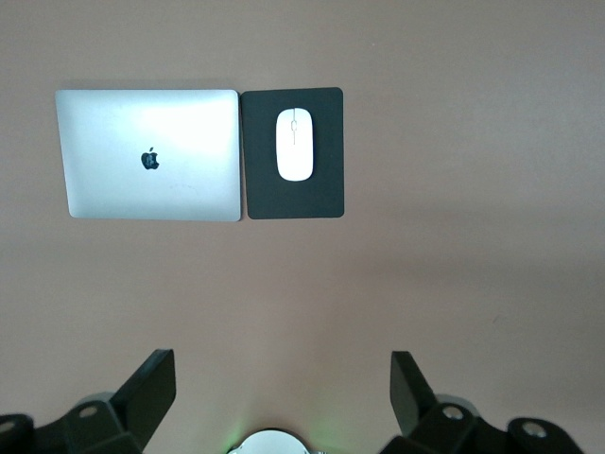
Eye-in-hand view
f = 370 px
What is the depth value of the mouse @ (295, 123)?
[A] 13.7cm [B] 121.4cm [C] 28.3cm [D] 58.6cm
[D]
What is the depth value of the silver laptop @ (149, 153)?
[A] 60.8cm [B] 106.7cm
[A]
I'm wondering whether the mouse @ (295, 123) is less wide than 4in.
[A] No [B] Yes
[B]
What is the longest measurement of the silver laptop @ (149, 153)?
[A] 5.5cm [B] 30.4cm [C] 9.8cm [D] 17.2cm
[B]
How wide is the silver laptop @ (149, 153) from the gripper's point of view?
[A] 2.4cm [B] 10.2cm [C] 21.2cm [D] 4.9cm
[C]
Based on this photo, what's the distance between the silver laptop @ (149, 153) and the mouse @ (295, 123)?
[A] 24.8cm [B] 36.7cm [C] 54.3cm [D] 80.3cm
[A]
